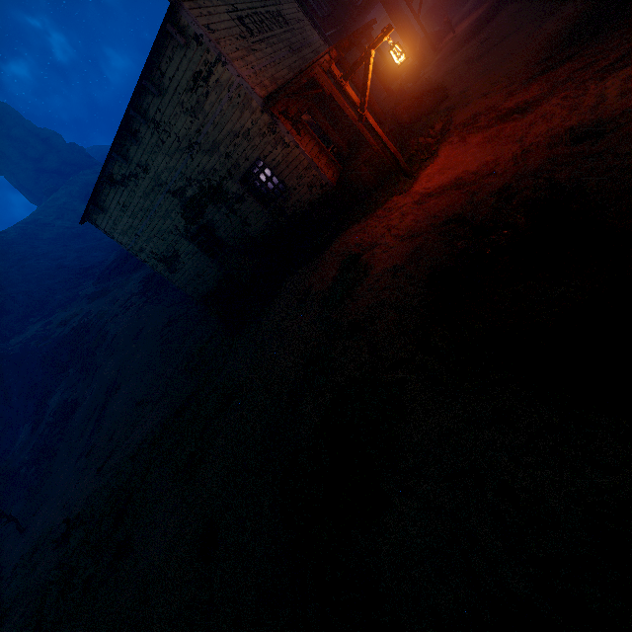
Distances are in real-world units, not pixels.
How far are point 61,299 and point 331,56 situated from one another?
43.1 metres

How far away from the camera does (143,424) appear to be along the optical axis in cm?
1266

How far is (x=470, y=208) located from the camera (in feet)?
18.9

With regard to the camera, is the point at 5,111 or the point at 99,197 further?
the point at 5,111

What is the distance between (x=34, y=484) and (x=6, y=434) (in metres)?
11.0

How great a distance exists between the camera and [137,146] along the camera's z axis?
11.3 m

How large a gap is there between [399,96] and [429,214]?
11.0m

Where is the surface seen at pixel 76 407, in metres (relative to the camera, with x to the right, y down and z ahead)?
(-18.28, 6.97, 24.12)

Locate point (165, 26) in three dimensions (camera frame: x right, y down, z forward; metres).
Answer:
(-3.99, -7.69, 8.38)

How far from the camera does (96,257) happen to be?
47.5m

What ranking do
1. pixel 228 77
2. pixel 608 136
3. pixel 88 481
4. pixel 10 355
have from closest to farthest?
pixel 608 136 < pixel 228 77 < pixel 88 481 < pixel 10 355

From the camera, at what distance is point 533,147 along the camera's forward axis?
5.56 meters

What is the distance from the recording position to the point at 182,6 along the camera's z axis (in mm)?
8172

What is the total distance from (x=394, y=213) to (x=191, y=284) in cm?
1146

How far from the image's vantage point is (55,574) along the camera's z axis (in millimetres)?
8211

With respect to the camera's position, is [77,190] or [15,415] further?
[77,190]

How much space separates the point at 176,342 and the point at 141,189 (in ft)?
31.0

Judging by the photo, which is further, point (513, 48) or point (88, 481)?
point (88, 481)

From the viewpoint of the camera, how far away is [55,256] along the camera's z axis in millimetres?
47000

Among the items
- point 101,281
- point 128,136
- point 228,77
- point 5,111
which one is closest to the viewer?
point 228,77

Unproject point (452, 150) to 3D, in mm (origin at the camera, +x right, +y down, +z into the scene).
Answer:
(3479, -4208, 8039)

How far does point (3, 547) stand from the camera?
16.9m

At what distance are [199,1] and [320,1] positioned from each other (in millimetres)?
13789
